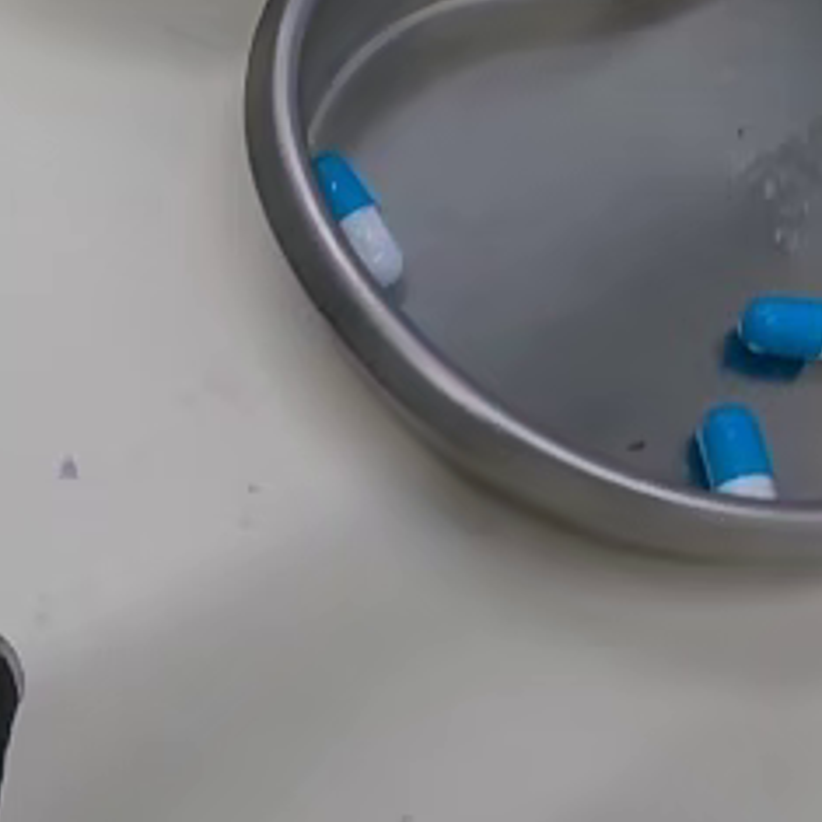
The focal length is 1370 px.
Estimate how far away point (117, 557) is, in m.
0.16
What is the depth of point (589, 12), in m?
0.20
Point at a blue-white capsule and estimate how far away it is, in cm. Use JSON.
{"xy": [344, 190], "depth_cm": 17.3}
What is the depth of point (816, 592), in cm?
17.4
